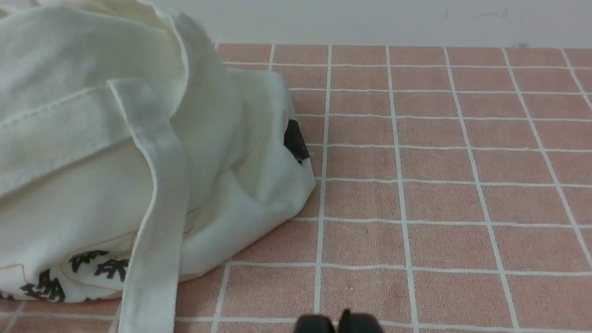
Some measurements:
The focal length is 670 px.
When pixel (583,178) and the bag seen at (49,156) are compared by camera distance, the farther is pixel (583,178).
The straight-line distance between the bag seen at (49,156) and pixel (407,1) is 34 centimeters.
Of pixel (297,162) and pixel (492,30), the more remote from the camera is pixel (492,30).
